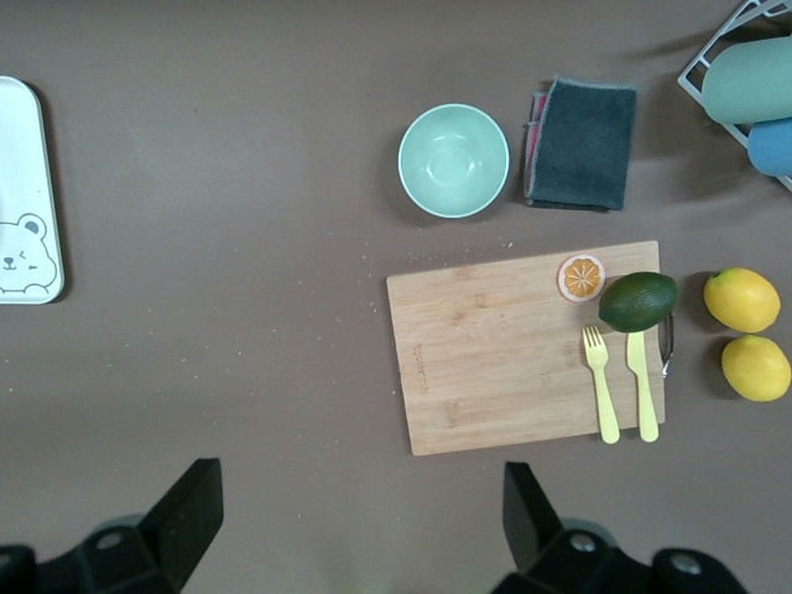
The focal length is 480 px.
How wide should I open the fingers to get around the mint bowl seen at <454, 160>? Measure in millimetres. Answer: approximately 121mm
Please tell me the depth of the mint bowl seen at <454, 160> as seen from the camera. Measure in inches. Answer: approximately 21.8in
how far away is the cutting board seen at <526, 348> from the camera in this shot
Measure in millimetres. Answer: approximately 591mm
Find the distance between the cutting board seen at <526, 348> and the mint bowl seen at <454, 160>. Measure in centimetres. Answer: approximately 24.3cm
